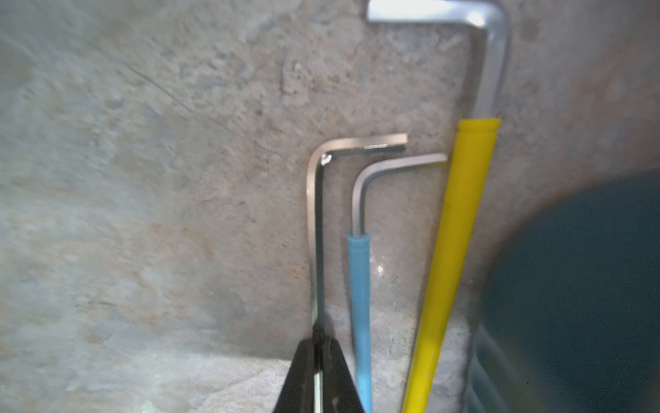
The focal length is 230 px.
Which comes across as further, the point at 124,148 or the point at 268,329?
the point at 268,329

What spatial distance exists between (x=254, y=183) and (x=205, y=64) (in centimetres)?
2.9

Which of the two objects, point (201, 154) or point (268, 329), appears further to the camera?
point (268, 329)

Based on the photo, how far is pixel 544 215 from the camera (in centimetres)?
7.4

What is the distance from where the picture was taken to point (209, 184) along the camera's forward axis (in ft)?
0.216

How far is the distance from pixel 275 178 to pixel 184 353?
2.99 inches

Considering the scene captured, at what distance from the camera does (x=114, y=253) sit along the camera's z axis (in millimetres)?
72

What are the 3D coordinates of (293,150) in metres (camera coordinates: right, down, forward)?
(-0.008, -0.016, 0.063)

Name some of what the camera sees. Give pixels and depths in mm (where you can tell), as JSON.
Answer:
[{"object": "bench", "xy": [143, 179], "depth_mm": 64}, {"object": "yellow key", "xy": [453, 249], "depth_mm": 70}, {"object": "storage box", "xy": [571, 286]}, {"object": "blue key", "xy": [360, 286], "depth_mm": 78}]

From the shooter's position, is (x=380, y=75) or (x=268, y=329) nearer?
(x=380, y=75)

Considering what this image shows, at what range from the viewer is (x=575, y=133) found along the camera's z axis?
0.217 ft

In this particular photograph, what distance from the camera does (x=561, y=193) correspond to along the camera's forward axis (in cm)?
7.3

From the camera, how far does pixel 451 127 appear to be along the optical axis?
63 mm

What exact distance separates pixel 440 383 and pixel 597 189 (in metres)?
0.094

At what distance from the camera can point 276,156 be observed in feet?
0.210

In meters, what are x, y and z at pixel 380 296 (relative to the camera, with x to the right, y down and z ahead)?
(0.021, 0.029, 0.085)

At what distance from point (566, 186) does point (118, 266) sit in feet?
0.472

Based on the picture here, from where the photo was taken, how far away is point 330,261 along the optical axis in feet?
0.256
